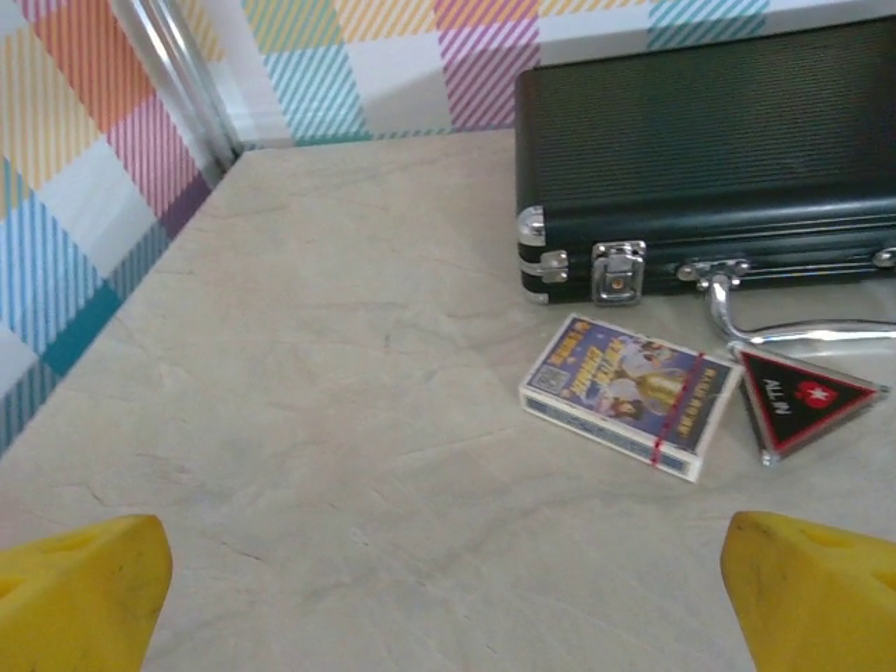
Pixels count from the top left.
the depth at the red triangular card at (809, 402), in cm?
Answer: 25.0 cm from the camera.
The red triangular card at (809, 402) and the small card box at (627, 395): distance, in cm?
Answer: My estimate is 8.2 cm.
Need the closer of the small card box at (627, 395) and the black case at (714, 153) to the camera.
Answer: The nearer one is the small card box.
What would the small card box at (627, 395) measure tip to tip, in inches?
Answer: I'd say 3.4 in.
